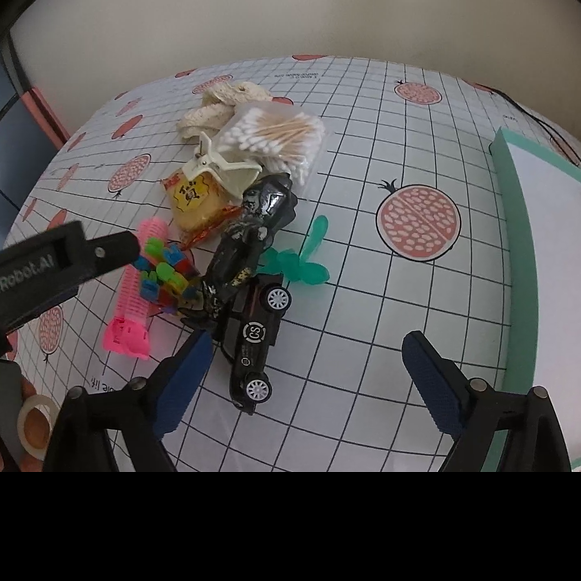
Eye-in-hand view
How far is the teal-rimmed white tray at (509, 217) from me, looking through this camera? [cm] About 14.1 cm
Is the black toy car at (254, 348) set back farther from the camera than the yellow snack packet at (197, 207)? No
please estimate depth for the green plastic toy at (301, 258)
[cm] About 15.4 cm
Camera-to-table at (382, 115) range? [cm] About 23.2 cm
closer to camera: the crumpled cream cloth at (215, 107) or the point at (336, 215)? The point at (336, 215)
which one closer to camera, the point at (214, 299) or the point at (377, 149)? The point at (214, 299)
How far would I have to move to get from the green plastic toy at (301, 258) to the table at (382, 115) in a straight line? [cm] About 18.6 cm
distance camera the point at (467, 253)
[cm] About 14.1 cm
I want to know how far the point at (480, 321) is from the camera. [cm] About 11.6 cm
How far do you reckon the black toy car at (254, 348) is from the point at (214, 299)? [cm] About 3.4 cm
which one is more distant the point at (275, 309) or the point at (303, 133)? The point at (303, 133)
